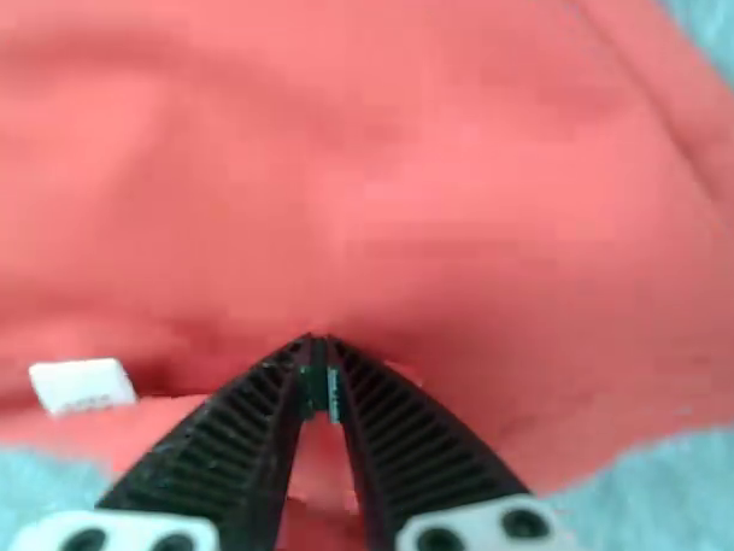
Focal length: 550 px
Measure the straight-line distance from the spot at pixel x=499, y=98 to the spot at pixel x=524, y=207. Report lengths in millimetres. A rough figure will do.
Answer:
Roughly 24 mm.
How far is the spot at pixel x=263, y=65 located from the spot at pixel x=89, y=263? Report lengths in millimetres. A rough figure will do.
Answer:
Roughly 66 mm.
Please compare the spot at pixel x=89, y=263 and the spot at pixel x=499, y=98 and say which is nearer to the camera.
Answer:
The spot at pixel x=499, y=98.
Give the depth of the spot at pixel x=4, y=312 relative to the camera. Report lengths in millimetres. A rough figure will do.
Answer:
Roughly 143 mm.
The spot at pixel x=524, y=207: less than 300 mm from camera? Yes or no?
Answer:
Yes.
